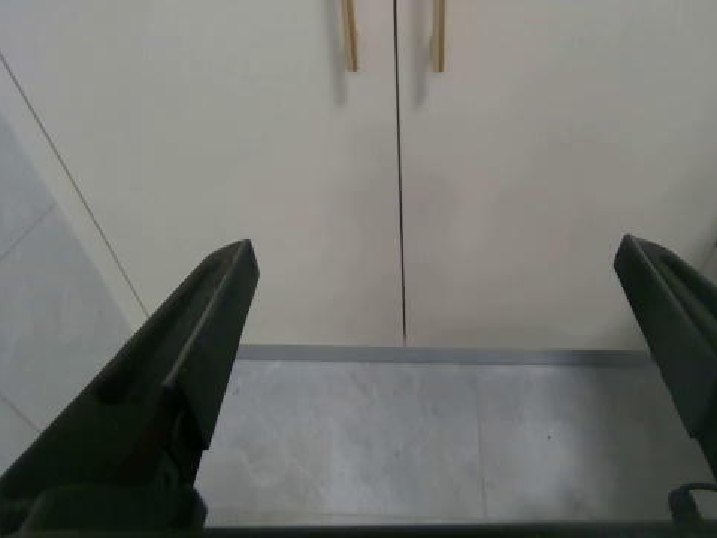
Check which of the point at (x=226, y=108) and the point at (x=481, y=438) is farther from the camera.
point at (x=481, y=438)
How far away from the viewer does the point at (x=495, y=335) sit in cm? A rough figure will do. Number only.
72
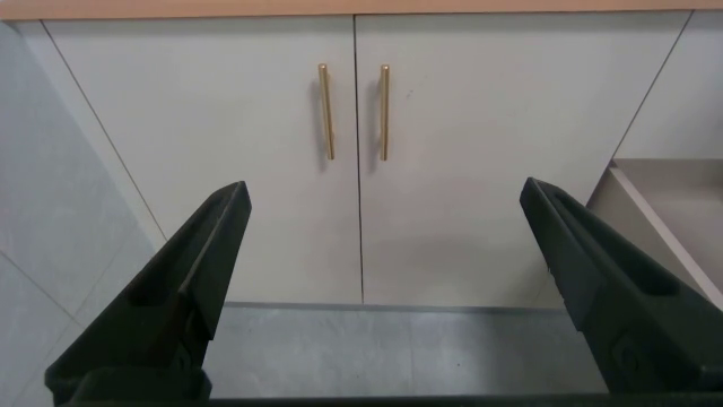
Check which of the point at (x=292, y=76) and the point at (x=287, y=257) is farther from the camera.
point at (x=287, y=257)
How far away from the viewer does the point at (x=26, y=145) sit in cm? A rough figure will do. Number only.
48
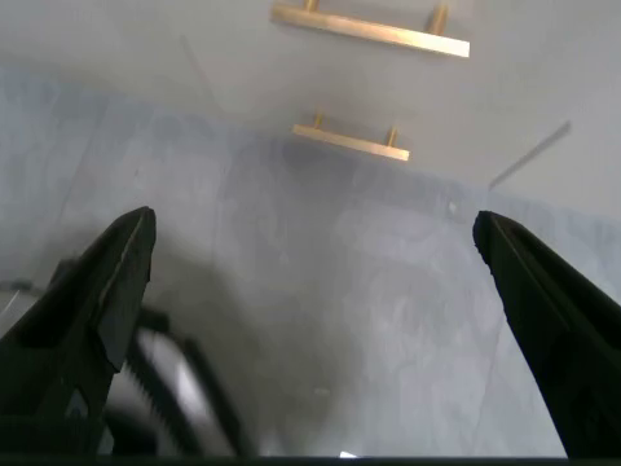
How far away from the viewer does the point at (x=289, y=369) sit in cm? A rough figure will do. Number only.
67
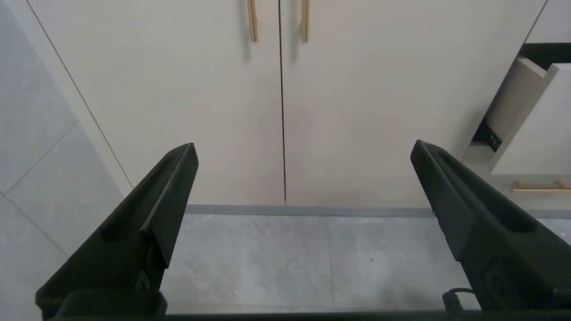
How far away from the viewer does the point at (x=331, y=241) sit in cm? A rough figure will do. Number only.
80
